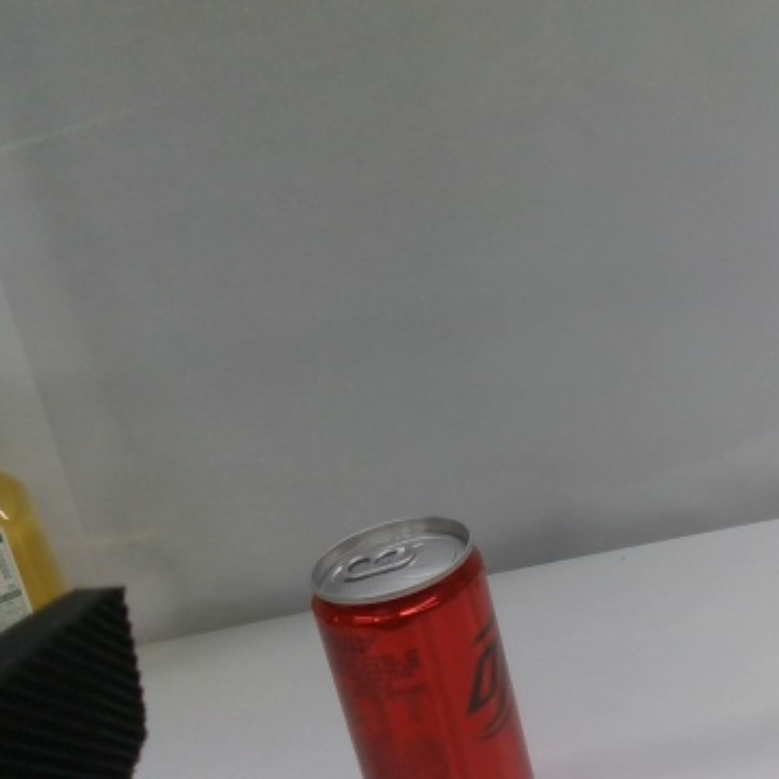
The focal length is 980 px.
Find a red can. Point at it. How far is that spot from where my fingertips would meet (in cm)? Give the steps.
Where the fingertips would meet: at (557, 658), depth ~ 11.9 cm
Red can: at (403, 598), depth ~ 29.4 cm
Forward = object depth - fingertip depth = 29.4 - 11.9 = 17.5 cm
Right of the fingertips ~ -3.6 cm
Down from the fingertips ~ 2.9 cm
Distance = sqrt(forward**2 + right**2 + down**2) = sqrt(17.5**2 + (-3.6)**2 + 2.9**2) = 18.1 cm
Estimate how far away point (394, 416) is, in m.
0.606
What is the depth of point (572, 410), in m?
0.613
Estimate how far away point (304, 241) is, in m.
0.570
